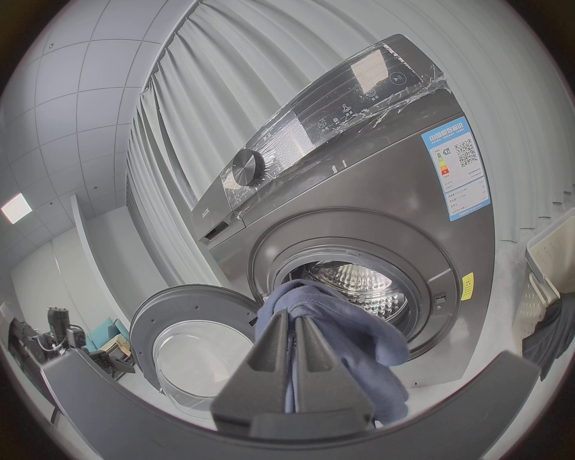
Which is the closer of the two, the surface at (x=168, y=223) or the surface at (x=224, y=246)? the surface at (x=224, y=246)
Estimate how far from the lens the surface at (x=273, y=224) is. 26.7 cm
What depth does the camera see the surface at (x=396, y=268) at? 20.1 cm
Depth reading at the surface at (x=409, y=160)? 13.9 cm
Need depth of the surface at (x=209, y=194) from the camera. 32.4 cm
